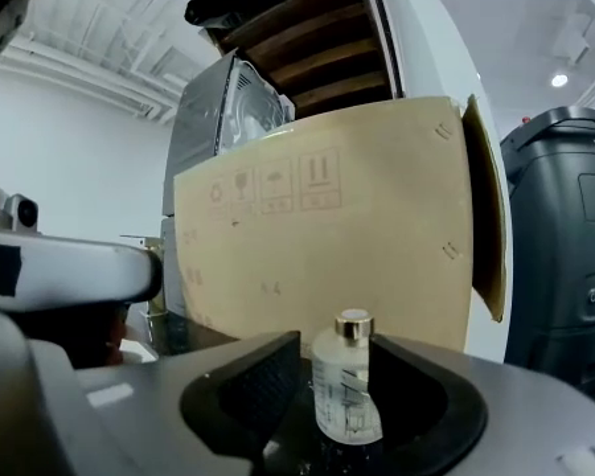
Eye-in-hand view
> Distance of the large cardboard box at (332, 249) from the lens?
21.9 centimeters.
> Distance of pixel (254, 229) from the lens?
27.2 centimeters.
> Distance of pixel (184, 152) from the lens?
90.3 centimeters.
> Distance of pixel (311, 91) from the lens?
151.9 centimeters.
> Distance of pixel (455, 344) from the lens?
16.3 centimeters.
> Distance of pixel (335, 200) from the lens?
21.2 centimeters.
